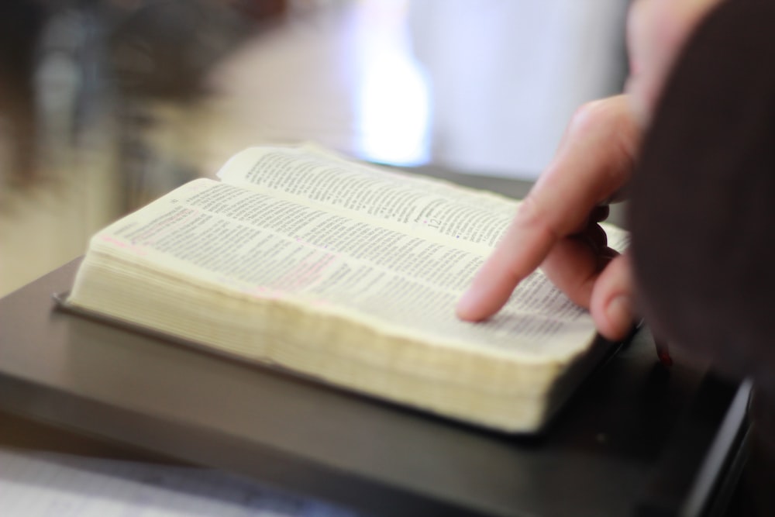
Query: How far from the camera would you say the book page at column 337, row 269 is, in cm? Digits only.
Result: 41.0
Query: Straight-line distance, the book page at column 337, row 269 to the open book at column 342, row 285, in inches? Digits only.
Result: 0.5
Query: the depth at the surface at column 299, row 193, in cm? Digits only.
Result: 47.5
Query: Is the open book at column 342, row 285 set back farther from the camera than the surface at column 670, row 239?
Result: Yes
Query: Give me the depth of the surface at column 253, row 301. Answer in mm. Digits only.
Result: 384
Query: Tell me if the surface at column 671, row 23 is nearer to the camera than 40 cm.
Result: Yes
